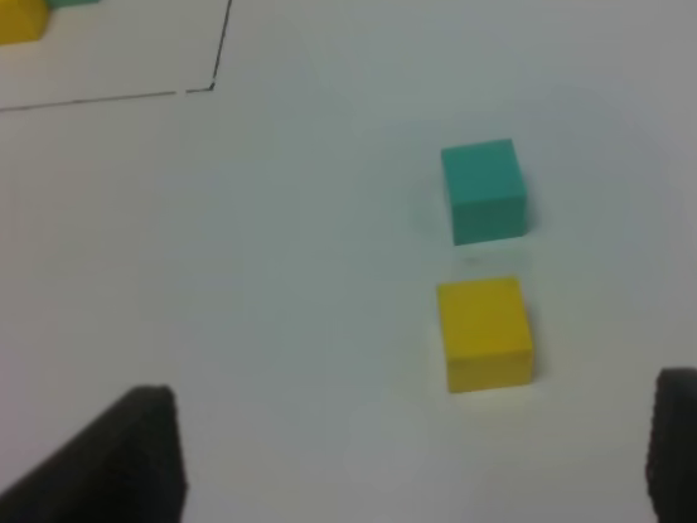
the yellow cube at (485,327) left/right from fingers (cm; count right as positive) ... 4.9
distance from fingertips to the teal cube at (485,183) (cm) ... 27.2
TCP to the yellow cube at (485,327) along tool axis (cm) ... 19.5
